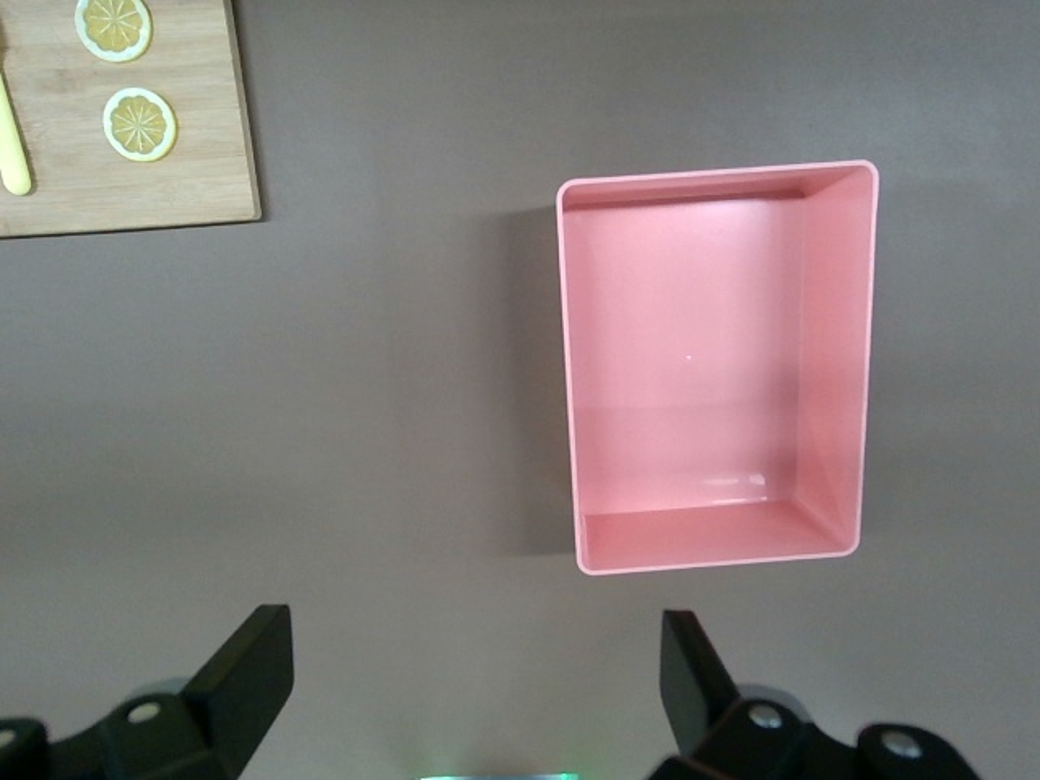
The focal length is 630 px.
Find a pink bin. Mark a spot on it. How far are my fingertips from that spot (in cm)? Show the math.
Where the fingertips would meet: pixel (482, 621), depth ≈ 16.4 cm
Pink bin: pixel (717, 285), depth ≈ 57.6 cm
Forward = object depth − fingertip depth = 57.6 − 16.4 = 41.2 cm
Right of the fingertips ≈ 18.8 cm
Down from the fingertips ≈ -15.8 cm
Total distance = √(forward² + right² + down²) = √(41.2² + 18.8² + (-15.8)²) = 48.0 cm
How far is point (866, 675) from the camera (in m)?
0.670
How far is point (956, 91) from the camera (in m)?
0.543
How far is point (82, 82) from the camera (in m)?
0.522
